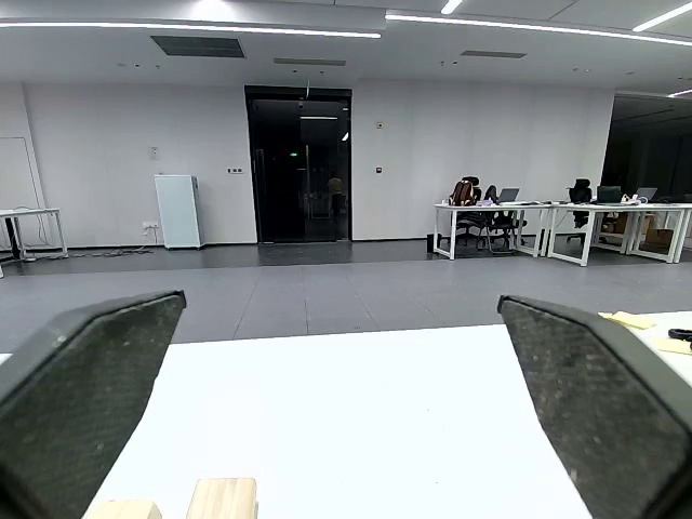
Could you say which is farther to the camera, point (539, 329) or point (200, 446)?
point (200, 446)

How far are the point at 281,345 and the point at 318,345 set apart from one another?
47mm

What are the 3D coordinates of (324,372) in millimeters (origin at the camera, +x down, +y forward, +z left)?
(102, 356, 22)

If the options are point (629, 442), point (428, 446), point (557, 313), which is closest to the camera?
point (629, 442)

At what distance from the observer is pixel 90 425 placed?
6.2 centimetres

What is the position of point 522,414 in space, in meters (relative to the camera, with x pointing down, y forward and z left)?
(0.120, 0.290, -0.157)

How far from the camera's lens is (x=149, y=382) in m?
0.08

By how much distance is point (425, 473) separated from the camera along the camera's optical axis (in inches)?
9.03

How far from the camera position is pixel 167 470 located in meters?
0.23

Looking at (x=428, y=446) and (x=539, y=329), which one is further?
(x=428, y=446)

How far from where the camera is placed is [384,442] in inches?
10.13

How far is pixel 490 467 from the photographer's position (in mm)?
234

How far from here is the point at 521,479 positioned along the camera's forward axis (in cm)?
22.4

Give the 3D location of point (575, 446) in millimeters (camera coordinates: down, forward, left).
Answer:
(34, 67, -47)

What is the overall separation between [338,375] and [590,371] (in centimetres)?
30.6

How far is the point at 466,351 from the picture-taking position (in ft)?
1.33

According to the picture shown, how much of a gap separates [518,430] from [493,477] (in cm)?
6.1

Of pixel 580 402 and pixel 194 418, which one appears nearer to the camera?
pixel 580 402

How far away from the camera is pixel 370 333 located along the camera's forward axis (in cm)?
45.1

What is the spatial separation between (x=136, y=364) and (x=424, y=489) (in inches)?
8.25

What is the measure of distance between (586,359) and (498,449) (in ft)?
0.76

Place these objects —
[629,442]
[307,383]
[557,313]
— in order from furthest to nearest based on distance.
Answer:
[307,383], [557,313], [629,442]

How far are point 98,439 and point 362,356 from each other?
0.34 m
